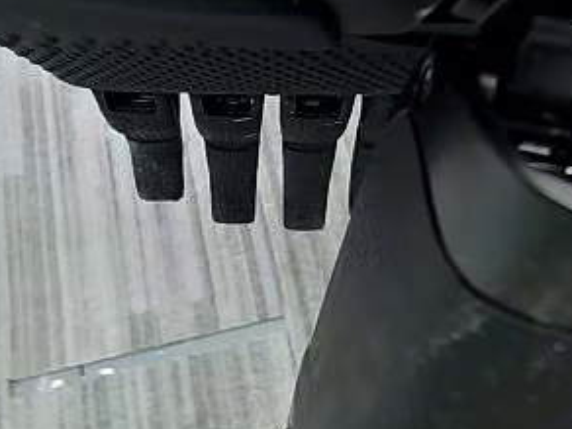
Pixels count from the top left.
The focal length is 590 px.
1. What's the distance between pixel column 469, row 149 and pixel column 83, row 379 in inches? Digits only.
24.5
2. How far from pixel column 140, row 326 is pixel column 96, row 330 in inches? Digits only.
1.8
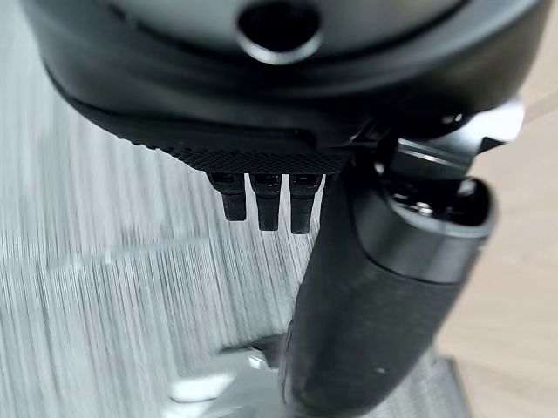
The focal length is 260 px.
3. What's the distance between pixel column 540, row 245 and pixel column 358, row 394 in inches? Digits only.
18.1
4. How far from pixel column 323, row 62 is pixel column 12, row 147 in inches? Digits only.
29.6
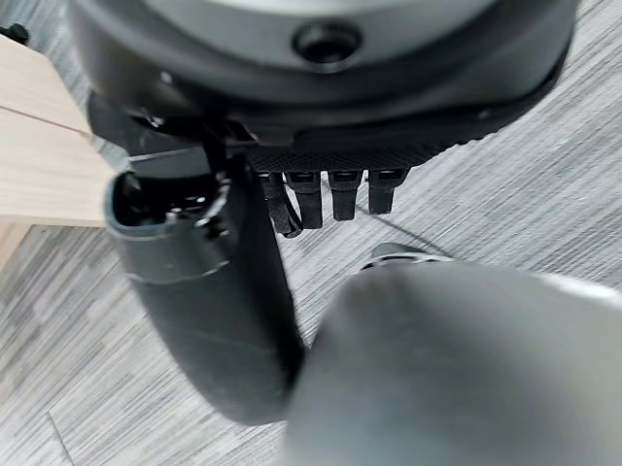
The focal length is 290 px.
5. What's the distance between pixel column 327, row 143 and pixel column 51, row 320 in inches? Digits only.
51.9
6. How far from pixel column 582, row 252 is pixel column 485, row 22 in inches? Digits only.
23.7
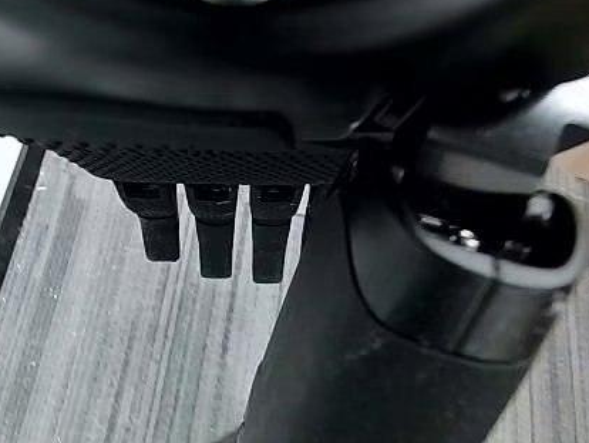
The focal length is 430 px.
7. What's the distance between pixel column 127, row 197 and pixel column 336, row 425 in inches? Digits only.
3.5
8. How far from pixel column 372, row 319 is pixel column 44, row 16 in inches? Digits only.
2.2
